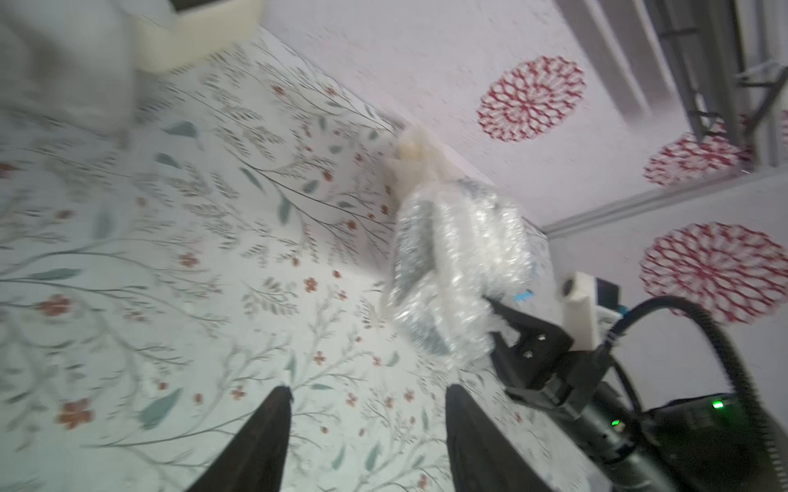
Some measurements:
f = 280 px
**how far sideways is the bubble wrap at 461,258 from the tool tip
(Unit: inches) Count right as positive.**
2.5

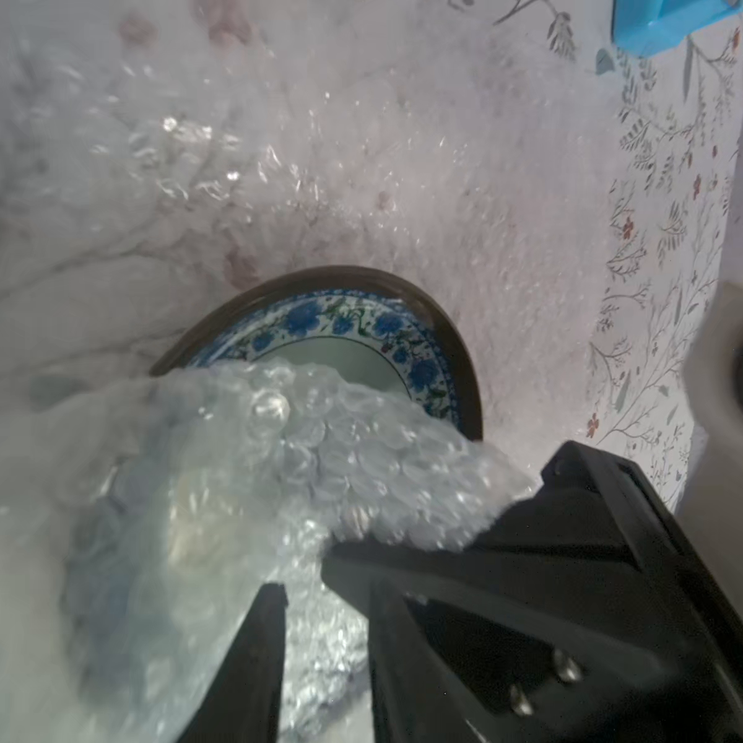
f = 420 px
**how far sideways is the bubble wrap at 282,460 from the tool tip
(Unit: inches) Positive means right.**
-0.7

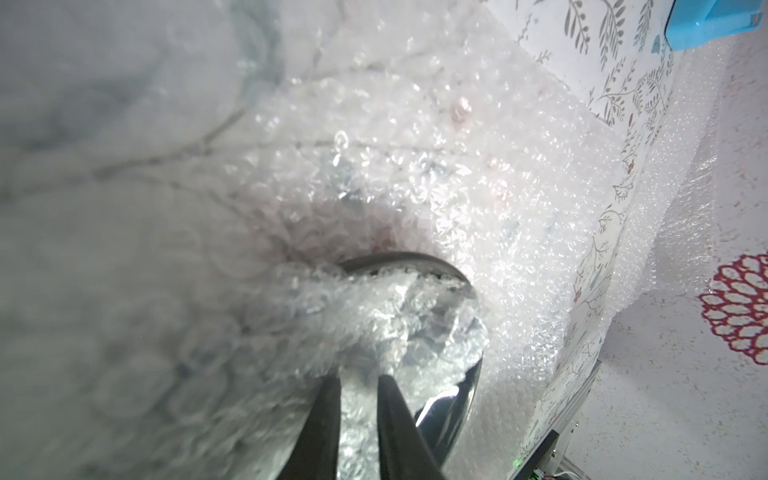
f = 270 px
**how far sideways is the bubble wrap at 406,137 from the tool tip
(Unit: inches) Count right as positive.**
0.4

